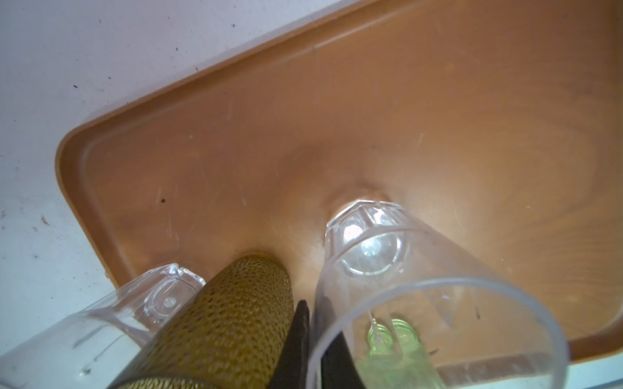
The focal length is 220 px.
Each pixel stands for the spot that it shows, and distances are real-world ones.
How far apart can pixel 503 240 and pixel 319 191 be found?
13.7 cm

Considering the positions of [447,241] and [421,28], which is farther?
[447,241]

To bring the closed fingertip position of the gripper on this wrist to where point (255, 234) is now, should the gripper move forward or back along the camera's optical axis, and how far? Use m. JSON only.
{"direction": "forward", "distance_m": 0.072}

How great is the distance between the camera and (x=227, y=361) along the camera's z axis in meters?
0.076

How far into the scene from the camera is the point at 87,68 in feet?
0.491

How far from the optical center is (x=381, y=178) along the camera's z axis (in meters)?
0.152

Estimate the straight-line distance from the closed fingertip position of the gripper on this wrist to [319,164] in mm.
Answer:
90

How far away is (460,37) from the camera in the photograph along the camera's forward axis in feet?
0.430

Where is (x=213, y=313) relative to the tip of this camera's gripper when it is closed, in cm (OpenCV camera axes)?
(-4.3, -0.1, 0.2)

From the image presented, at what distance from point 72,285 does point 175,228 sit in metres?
0.117

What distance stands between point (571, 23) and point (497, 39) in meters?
0.041

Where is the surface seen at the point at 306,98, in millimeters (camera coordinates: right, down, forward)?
(-5, -57, 143)

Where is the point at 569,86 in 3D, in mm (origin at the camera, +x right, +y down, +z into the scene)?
(158, -60, 134)

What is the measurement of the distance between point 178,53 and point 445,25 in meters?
0.169

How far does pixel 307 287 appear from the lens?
17.4cm

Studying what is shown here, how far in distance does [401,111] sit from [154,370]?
0.167 metres

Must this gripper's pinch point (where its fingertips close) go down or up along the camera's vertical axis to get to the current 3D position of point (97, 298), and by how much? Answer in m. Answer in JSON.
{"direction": "down", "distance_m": 0.038}

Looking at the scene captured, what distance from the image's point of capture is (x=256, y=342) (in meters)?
0.088

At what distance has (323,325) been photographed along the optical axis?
7.5cm

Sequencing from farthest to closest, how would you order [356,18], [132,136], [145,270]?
[145,270]
[132,136]
[356,18]

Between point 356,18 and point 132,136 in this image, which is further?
point 132,136

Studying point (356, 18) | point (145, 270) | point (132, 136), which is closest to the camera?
point (356, 18)

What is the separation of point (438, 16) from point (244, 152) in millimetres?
144

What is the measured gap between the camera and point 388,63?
0.447ft

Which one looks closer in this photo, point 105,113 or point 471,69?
point 471,69

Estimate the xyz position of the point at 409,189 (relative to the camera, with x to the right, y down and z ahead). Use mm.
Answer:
(67, -1, 153)

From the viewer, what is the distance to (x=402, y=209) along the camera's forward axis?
0.156 meters
